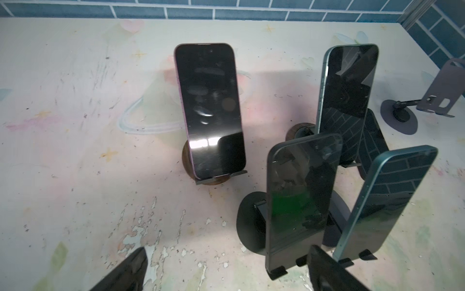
- the purple-edged phone at pixel column 210, row 110 up/down from approach axis (gripper frame): up 0.048 meters
- the purple-edged phone at pixel column 210, row 110 side relative to gripper (left/right): left
- camera depth of the purple-edged phone at pixel column 210, row 110: 0.197 meters
